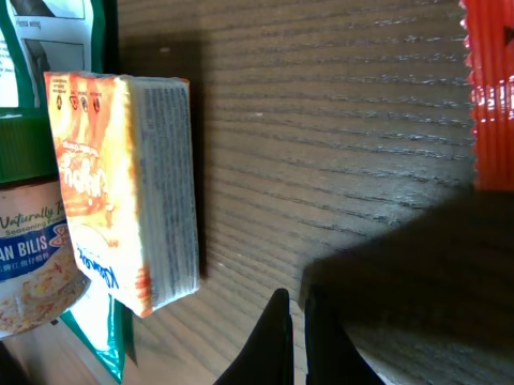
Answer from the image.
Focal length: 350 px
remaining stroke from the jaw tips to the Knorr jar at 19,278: 3.0cm
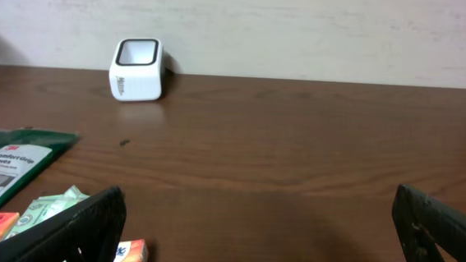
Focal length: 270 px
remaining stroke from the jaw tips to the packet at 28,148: 22.3cm
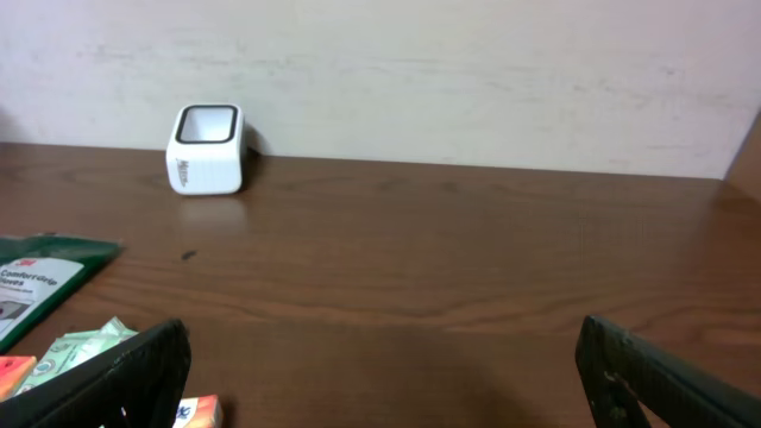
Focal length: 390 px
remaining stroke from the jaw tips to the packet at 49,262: 22.5cm
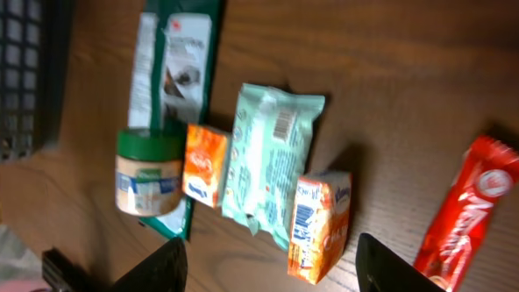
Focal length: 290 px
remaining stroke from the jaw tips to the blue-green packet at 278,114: 16.0cm
